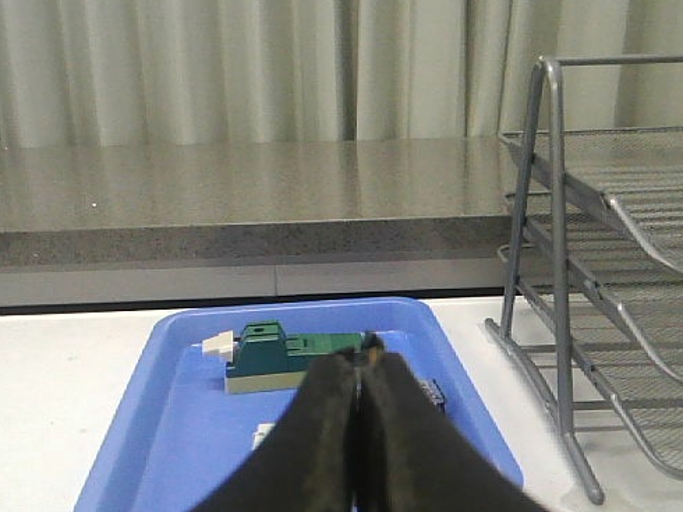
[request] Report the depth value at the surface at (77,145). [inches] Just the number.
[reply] 51.4
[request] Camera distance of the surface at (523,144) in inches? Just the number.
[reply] 21.6
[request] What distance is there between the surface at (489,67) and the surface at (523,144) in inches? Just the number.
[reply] 29.6
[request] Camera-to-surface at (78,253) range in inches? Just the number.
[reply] 29.3
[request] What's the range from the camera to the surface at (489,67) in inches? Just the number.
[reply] 49.0
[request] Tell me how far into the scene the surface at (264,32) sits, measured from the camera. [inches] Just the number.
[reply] 47.7
